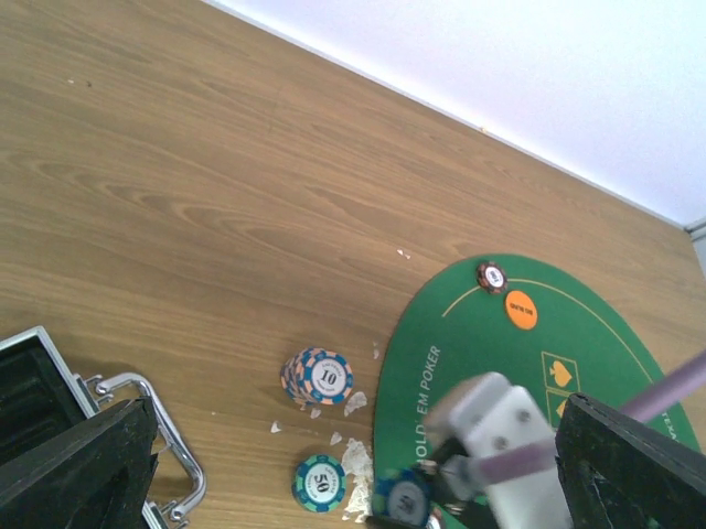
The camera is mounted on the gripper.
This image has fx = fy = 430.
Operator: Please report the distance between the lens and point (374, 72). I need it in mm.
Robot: 596 mm
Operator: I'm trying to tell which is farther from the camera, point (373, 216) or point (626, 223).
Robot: Point (626, 223)
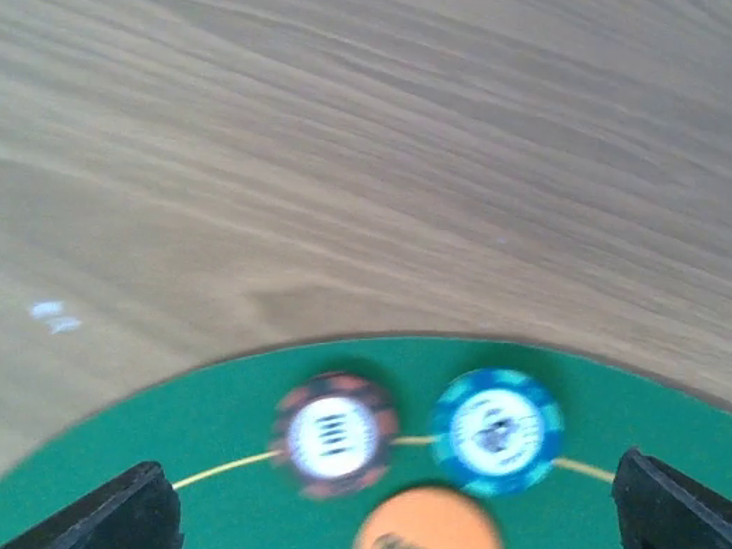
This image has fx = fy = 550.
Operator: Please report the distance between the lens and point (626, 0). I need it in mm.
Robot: 204 mm
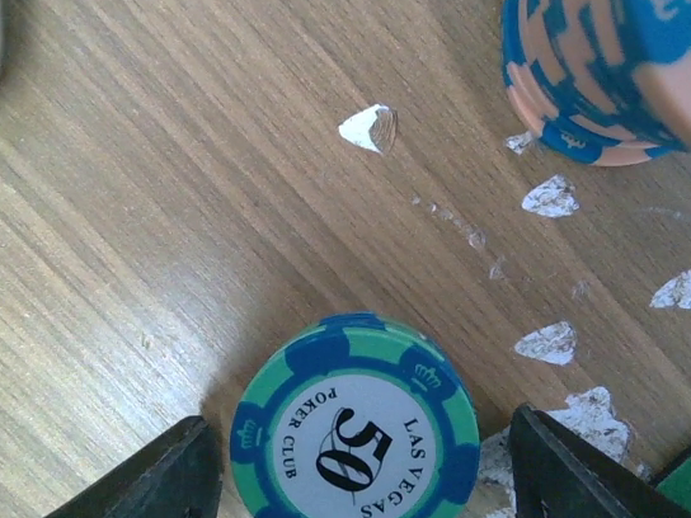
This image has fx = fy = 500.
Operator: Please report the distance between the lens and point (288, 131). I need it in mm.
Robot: 90 mm
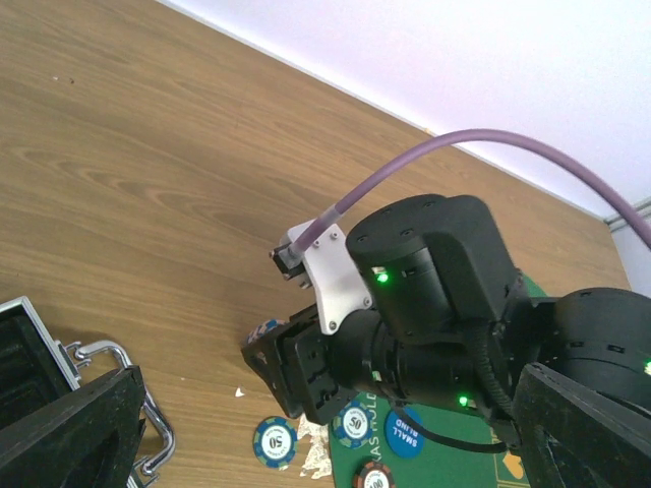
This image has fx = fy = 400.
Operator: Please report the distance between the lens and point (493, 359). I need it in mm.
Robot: 181 mm
